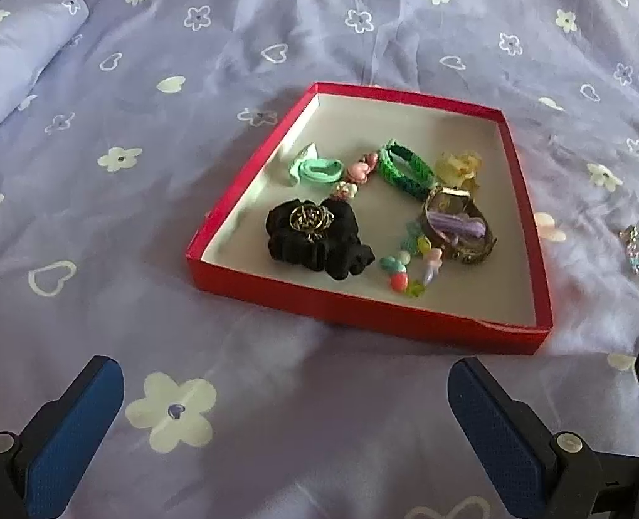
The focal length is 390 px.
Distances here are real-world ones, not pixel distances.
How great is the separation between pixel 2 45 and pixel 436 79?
590mm

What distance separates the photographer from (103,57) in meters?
0.457

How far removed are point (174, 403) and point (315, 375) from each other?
7.1cm

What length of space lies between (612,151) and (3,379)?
607mm

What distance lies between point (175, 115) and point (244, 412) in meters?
0.325

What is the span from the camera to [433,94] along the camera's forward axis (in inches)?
16.90

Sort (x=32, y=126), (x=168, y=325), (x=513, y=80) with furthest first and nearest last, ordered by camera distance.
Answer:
(x=513, y=80) → (x=32, y=126) → (x=168, y=325)

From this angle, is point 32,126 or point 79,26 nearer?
point 32,126

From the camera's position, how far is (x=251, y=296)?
0.710 ft

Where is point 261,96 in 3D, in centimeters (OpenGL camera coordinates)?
(-6.4, 18.6, -41.0)

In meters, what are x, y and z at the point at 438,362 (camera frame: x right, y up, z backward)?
(0.058, -0.050, -0.179)

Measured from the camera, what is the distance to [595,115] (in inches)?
16.46

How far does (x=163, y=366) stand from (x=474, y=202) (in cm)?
25.4

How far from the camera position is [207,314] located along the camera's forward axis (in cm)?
21.1

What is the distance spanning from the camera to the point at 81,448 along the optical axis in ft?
0.235

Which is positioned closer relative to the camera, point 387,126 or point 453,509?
point 453,509

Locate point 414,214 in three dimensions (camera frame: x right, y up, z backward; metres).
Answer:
(0.071, 0.033, -0.281)

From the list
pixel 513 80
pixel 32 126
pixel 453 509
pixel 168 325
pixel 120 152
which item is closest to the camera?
pixel 453 509

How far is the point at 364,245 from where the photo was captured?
9.25 inches

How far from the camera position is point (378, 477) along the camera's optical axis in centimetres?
13.7

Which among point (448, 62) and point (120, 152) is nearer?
point (120, 152)

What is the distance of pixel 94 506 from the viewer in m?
0.122

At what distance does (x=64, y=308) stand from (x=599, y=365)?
30.7 centimetres
